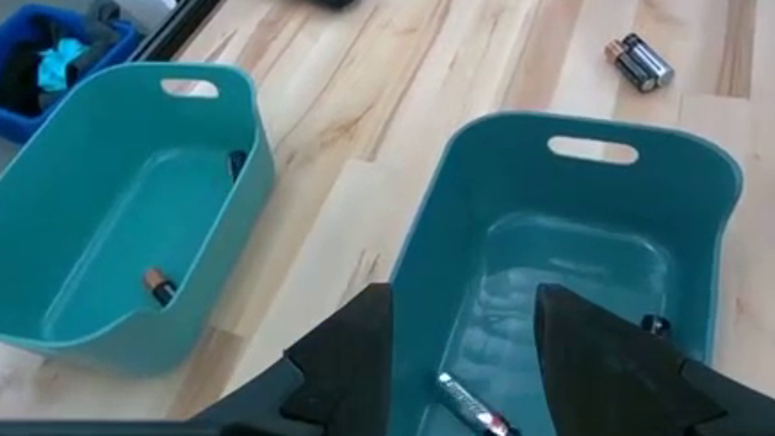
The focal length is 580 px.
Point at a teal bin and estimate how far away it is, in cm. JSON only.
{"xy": [116, 201], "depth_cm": 43.4}
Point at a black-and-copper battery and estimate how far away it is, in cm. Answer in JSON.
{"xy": [478, 415], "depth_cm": 29.1}
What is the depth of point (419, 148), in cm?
42.4
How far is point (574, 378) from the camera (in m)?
0.086
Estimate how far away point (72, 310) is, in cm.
38.6
